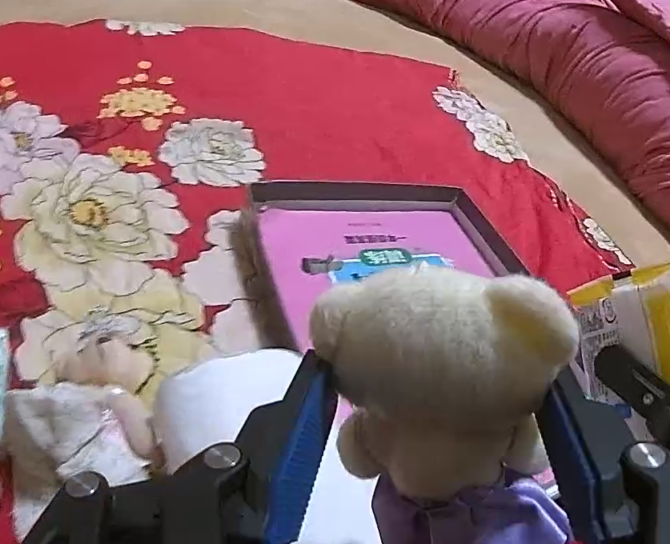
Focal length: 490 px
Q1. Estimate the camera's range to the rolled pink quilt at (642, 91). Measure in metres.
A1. 0.653 m

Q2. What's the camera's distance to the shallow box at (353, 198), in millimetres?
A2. 443 mm

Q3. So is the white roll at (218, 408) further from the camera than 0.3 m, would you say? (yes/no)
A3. No

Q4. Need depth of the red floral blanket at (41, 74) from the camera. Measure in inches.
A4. 18.9 in

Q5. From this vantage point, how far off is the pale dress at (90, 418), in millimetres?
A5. 208 mm

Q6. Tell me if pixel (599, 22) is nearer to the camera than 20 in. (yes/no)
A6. No

